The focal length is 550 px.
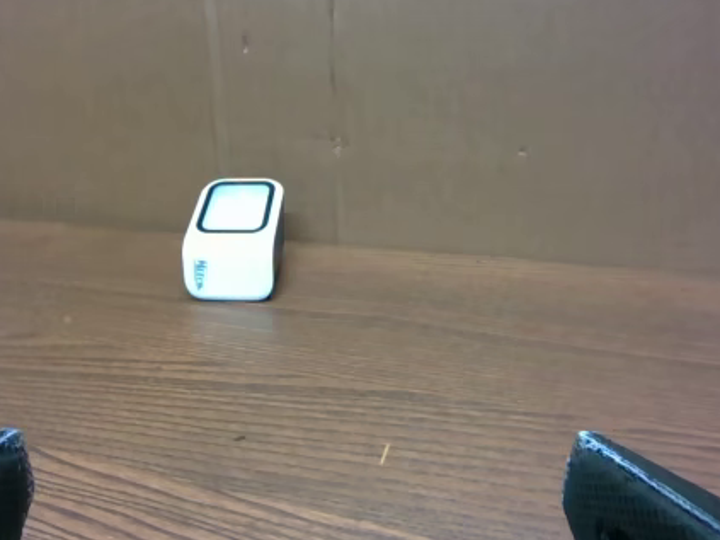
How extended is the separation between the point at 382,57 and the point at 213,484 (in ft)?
1.440

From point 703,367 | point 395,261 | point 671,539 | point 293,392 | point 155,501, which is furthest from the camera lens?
point 395,261

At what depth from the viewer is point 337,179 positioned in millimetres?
637

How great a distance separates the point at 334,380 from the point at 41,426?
0.213 metres

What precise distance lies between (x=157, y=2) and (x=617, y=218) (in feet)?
1.794

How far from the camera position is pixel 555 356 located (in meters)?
0.455

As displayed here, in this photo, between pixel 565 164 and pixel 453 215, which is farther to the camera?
pixel 453 215

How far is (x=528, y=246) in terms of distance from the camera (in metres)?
0.623

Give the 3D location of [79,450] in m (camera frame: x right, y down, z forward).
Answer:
(-0.186, 0.120, 0.348)

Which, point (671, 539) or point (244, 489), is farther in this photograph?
point (244, 489)

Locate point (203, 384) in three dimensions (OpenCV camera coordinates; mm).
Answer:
(-121, 88, 415)

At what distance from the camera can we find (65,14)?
62.5 centimetres

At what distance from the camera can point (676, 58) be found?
1.715 feet

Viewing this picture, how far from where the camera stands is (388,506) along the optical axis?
1.044 ft

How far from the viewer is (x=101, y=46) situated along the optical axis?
2.073ft

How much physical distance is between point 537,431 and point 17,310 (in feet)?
1.570

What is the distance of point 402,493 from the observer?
327mm

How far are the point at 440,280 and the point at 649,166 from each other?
0.227 metres

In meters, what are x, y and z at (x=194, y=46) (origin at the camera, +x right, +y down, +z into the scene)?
(-0.188, -0.254, 0.605)

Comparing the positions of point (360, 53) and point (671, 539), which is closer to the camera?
point (671, 539)

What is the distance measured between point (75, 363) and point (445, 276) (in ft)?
1.183

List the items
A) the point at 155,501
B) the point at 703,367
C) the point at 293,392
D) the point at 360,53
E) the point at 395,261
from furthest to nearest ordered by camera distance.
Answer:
the point at 395,261 > the point at 360,53 > the point at 703,367 > the point at 293,392 > the point at 155,501

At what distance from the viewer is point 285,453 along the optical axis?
1.154 feet
